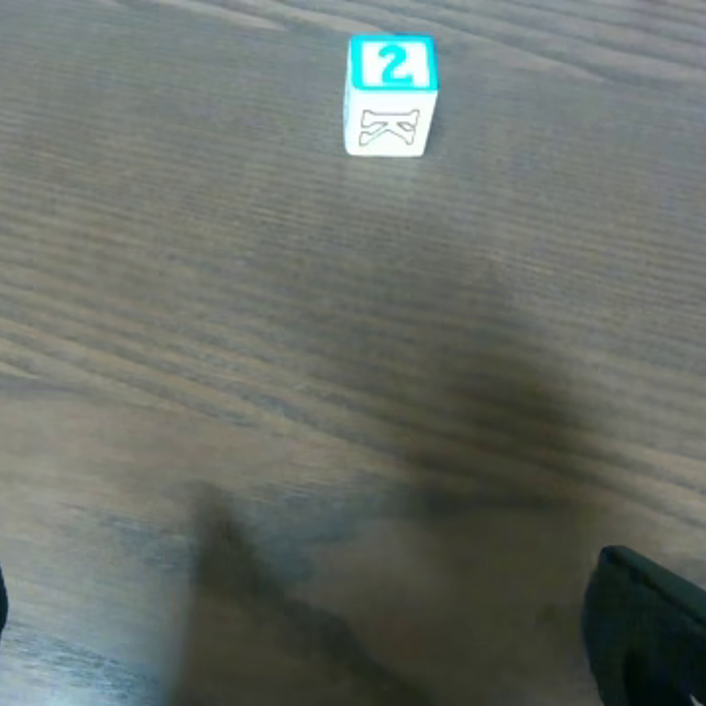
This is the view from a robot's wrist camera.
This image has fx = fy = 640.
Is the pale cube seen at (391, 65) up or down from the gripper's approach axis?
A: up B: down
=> A
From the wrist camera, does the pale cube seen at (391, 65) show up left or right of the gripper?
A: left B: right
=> B
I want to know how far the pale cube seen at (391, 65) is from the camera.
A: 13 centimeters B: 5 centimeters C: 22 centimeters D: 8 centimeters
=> C
